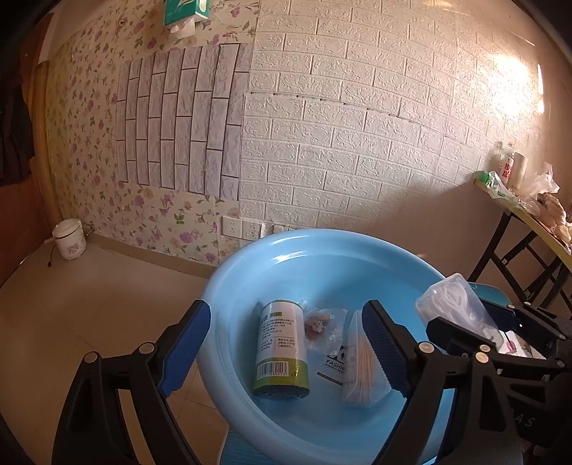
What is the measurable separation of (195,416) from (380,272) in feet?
2.704

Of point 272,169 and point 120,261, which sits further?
point 120,261

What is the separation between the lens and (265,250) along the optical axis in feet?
0.732

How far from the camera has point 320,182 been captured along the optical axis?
0.729m

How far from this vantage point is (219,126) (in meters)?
0.666

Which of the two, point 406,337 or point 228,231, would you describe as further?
point 228,231

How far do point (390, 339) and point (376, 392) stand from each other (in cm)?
13.0

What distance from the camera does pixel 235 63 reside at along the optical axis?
534mm

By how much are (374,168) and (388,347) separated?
2.319 ft

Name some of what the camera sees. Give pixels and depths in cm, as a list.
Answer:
- blue basin [250,258]: 20.9 cm

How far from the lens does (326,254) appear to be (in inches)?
10.27

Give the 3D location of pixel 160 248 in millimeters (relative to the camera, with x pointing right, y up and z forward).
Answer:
(-652, -30, 1018)

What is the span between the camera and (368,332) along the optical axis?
0.104 m

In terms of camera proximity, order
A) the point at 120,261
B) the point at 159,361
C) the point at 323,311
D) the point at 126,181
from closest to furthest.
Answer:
the point at 159,361 < the point at 323,311 < the point at 126,181 < the point at 120,261

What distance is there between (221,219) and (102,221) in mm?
868

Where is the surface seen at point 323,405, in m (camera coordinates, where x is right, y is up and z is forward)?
(0.036, -0.155, 0.165)

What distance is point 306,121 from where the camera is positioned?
0.625 metres

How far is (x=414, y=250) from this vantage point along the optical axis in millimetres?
802
